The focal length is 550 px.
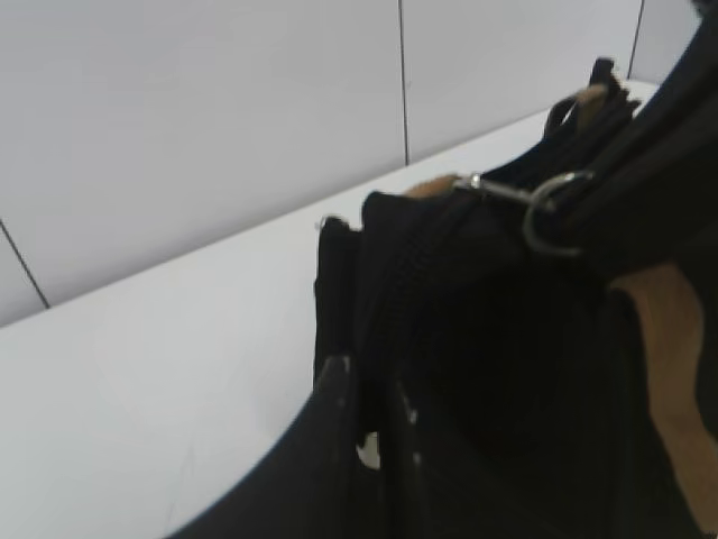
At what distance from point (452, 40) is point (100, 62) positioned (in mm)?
362

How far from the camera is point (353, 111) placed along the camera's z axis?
581 millimetres

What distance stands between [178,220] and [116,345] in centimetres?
15.6

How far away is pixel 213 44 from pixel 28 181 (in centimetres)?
18.4

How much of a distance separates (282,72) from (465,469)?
49.1 centimetres

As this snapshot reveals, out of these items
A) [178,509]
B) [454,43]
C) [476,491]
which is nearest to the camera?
[476,491]

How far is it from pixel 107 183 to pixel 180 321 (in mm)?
150

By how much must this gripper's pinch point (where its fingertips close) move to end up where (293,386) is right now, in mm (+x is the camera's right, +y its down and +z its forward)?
(-46, 53, 233)

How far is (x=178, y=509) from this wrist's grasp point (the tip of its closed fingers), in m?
0.222

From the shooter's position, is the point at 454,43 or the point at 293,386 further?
the point at 454,43

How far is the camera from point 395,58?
579 mm

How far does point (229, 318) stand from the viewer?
410 mm

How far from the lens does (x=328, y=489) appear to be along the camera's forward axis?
7.1 centimetres

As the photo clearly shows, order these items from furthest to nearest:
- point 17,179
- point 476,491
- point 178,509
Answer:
point 17,179 > point 178,509 > point 476,491

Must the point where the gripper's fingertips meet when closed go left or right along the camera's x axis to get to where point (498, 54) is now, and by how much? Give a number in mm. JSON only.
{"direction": "right", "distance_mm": 159}

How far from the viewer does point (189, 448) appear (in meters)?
0.320

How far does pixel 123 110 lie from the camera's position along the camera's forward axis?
1.489 feet

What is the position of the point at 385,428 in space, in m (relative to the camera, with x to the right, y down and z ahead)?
(0.004, 0.029, 0.092)

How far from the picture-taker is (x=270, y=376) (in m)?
0.361

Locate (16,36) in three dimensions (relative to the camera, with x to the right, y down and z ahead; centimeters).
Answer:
(-24.2, -15.2, 38.8)

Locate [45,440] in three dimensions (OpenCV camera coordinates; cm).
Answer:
(-19.1, 11.2, 33.5)

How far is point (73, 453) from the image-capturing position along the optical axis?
0.326 meters

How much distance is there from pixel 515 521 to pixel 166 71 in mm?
471

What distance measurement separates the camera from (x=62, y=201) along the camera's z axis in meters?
0.455

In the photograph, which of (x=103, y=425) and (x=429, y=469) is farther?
(x=103, y=425)

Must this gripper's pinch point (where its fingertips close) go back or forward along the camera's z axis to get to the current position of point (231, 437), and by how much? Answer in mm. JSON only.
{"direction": "forward", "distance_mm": 203}

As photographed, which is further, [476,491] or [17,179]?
[17,179]
